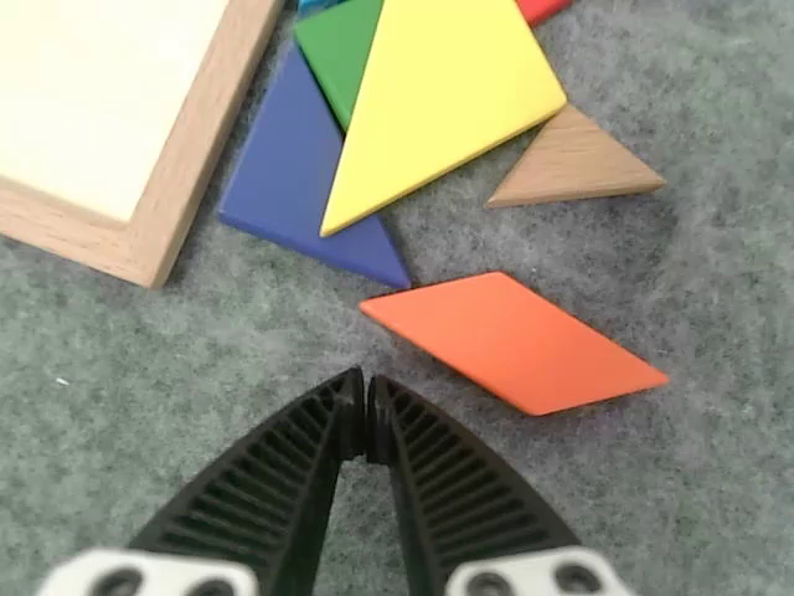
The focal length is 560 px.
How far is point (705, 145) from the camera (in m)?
0.146
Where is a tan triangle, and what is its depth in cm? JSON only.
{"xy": [571, 163], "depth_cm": 13.9}
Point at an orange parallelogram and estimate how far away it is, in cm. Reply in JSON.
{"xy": [515, 342], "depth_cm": 13.0}
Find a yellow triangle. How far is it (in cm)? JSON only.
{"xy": [434, 87], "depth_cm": 13.1}
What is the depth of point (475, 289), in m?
0.131
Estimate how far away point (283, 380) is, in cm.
13.1
